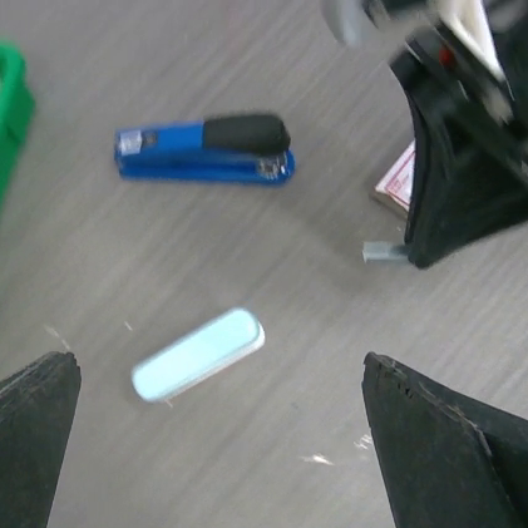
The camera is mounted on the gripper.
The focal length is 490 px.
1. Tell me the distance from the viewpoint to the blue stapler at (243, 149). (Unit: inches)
Maybe 14.8 in.
